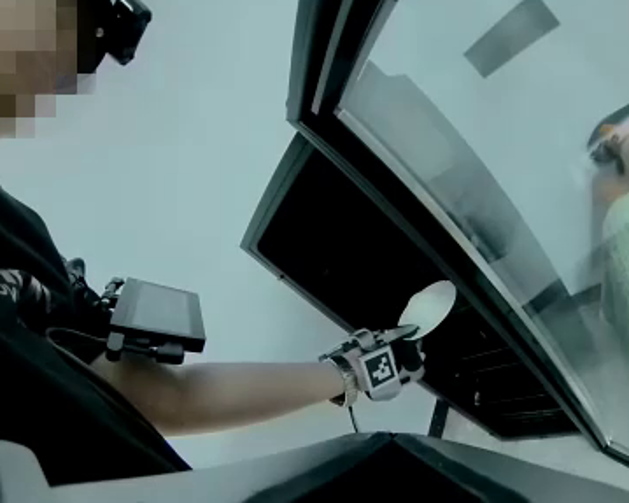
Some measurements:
Point (510,121) appears at a camera distance of 0.137 m.
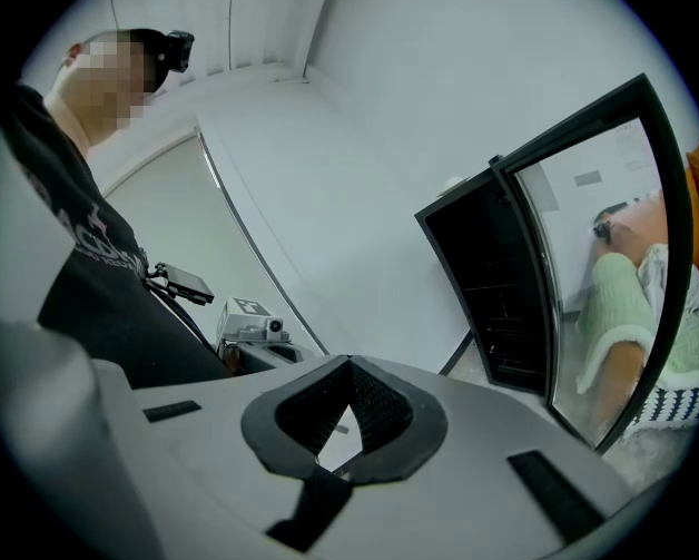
Point (278,381) appears at a camera distance of 0.072 m.
